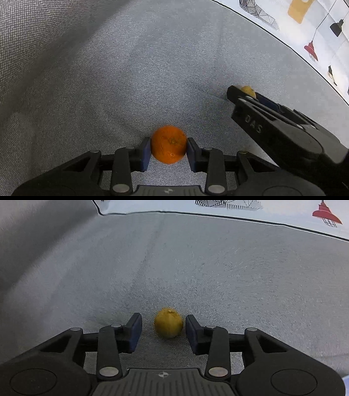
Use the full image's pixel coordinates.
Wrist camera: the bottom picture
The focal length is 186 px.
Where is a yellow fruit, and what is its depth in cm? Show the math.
Location: (168, 323)
Edges: (168, 307), (168, 338)
Span in pixels = 338 - 307 = 31 px
Actual span ≈ 2.8 cm
Depth = focal length * actual span / span in pixels = 186 * 2.8 / 31 = 16.8 cm
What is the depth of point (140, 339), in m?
0.168
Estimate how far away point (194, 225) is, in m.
0.270
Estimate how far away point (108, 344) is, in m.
0.077
